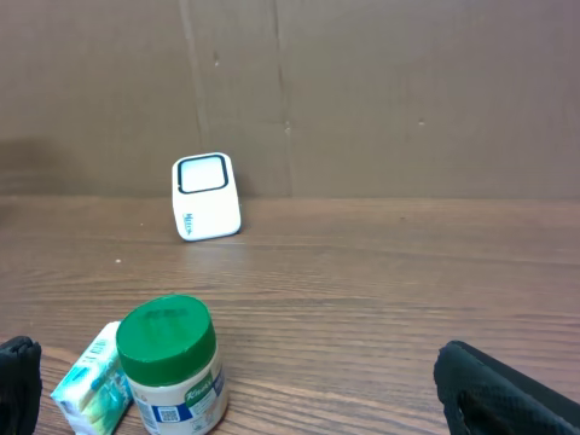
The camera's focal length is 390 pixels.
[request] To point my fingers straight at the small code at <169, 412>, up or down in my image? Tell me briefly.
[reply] Down, toward the small code at <169, 412>.
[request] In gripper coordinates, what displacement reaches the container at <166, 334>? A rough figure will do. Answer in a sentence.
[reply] The gripper should go 6 cm left, 11 cm down and 13 cm forward.
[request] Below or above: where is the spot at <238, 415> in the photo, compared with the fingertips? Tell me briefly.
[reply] The spot at <238, 415> appears below the fingertips in the photo.
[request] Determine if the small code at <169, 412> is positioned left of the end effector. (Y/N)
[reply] Y
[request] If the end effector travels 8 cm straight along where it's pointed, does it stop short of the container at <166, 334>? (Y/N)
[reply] Y
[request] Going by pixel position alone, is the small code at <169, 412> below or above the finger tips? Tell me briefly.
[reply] The small code at <169, 412> appears below the finger tips in the picture.
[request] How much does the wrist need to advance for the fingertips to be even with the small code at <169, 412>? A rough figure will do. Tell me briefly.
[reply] Something like 11 cm.
